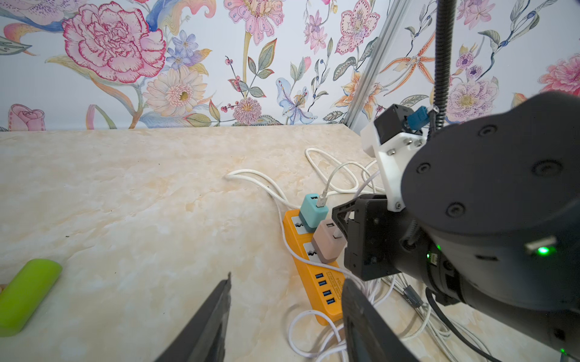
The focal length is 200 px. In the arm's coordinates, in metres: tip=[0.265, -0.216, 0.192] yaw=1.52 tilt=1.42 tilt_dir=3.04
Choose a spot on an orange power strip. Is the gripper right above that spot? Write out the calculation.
Orange power strip: at (316, 284)
Where the gripper would land: below the picture
Error right in the picture ≈ 0.077 m
Error up in the picture ≈ 0.085 m
Picture right, in the arm's axes = (cos(yaw), sin(yaw)) = (cos(1.52), sin(1.52)) = (0.051, 0.999)
Picture up, in the arm's axes = (-sin(yaw), cos(yaw)) = (-0.999, 0.051)
Move = error right * picture right + error up * picture up = 0.077 * (0.051, 0.999) + 0.085 * (-0.999, 0.051) = (-0.081, 0.081) m
Goal = tip + move = (0.265, -0.216) + (-0.081, 0.081) = (0.184, -0.135) m
Length of the move = sqrt((-0.081)^2 + 0.081^2) = 0.115 m
Lined up (within 0.02 m)? 0.115 >= 0.02, so no
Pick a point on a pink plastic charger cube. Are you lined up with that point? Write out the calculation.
Pink plastic charger cube: at (328, 243)
Where the gripper would land: below the picture
Error right in the picture ≈ 0.086 m
Error up in the picture ≈ 0.122 m
Picture right, in the arm's axes = (cos(yaw), sin(yaw)) = (cos(1.52), sin(1.52)) = (0.051, 0.999)
Picture up, in the arm's axes = (-sin(yaw), cos(yaw)) = (-0.999, 0.051)
Move = error right * picture right + error up * picture up = 0.086 * (0.051, 0.999) + 0.122 * (-0.999, 0.051) = (-0.117, 0.092) m
Goal = tip + move = (0.265, -0.216) + (-0.117, 0.092) = (0.148, -0.124) m
Length of the move = sqrt((-0.117)^2 + 0.092^2) = 0.149 m
Lined up (within 0.02 m)? 0.149 >= 0.02, so no
